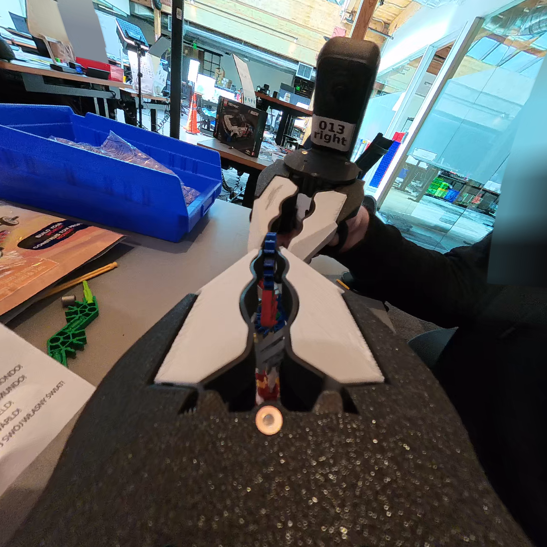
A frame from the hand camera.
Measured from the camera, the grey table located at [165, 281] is 28 centimeters away.
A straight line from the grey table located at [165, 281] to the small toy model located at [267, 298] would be 18 centimeters long.
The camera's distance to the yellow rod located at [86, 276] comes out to 25 centimeters.
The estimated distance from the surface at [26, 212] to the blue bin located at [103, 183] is 10 centimeters.
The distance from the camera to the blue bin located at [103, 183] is 29 centimeters.
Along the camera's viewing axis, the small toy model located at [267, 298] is 15 centimeters out.
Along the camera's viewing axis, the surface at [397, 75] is 456 centimeters out.
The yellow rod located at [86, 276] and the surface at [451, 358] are 49 centimeters apart.
